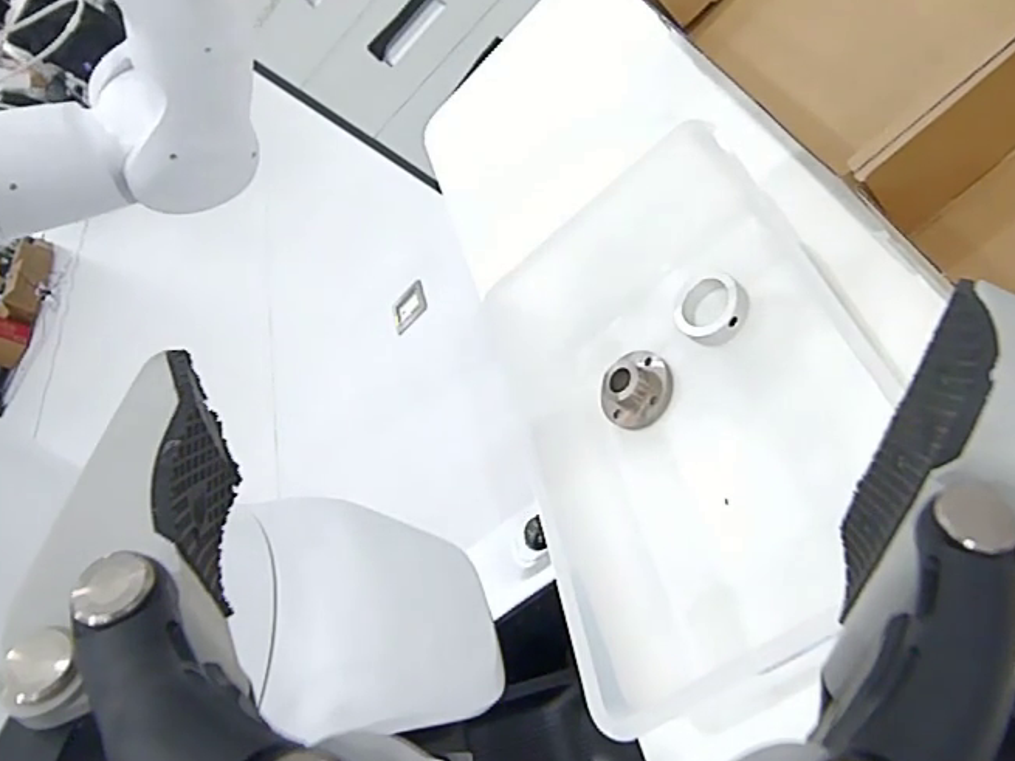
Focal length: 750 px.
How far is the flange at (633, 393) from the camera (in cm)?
52.2
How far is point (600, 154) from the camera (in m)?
0.673
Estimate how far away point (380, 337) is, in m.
2.347
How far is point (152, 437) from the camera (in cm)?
9.7
